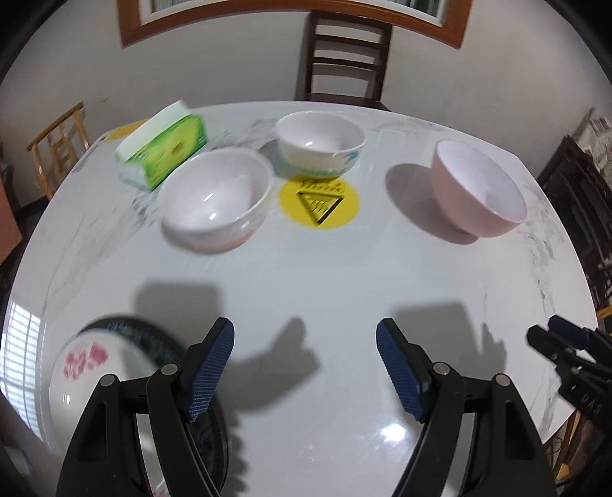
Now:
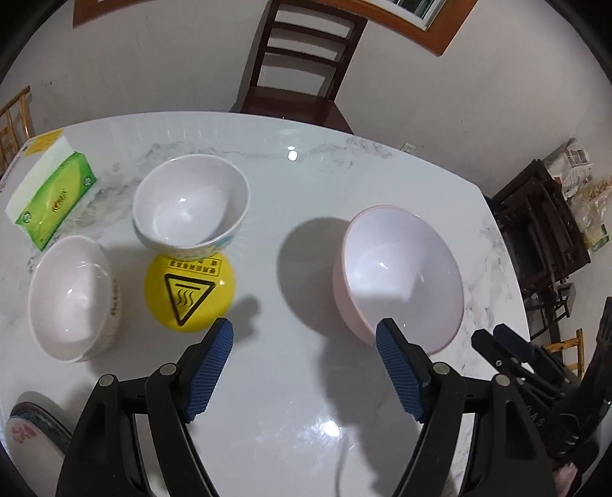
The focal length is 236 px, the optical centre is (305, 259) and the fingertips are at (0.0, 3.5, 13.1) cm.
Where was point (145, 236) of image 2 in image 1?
[296, 147]
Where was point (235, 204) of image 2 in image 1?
[349, 141]
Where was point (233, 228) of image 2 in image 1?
[358, 147]
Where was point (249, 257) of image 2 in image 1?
[364, 184]
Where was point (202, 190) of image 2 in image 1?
[318, 138]
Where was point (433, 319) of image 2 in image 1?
[508, 217]
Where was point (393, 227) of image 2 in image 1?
[465, 157]
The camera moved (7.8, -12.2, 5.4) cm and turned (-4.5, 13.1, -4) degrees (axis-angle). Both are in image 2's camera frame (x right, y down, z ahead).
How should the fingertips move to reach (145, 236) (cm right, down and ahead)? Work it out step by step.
In image 1: (296, 147)
Lens distortion: too large to triangulate
Estimated depth ≈ 16.0 cm
Right of the camera ≈ -13.1 cm
Down from the camera ≈ -1.8 cm
From the fingertips = (right, down, depth) − fingertips = (-13.1, -1.8, 16.0) − (0.0, 3.5, 13.1) = (-13.1, -5.3, 2.9) cm
Would closing now pinch that exact spot? no
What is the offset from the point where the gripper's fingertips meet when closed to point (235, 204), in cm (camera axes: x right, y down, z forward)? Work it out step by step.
In image 1: (349, 141)
Lens distortion: too large to triangulate
Estimated depth ≈ 22.8 cm
Right of the camera ≈ -7.1 cm
Down from the camera ≈ -5.6 cm
From the fingertips = (right, down, depth) − fingertips = (-7.1, -5.6, 22.8) − (0.0, 3.5, 13.1) = (-7.1, -9.1, 9.7) cm
Would closing now pinch that exact spot? no
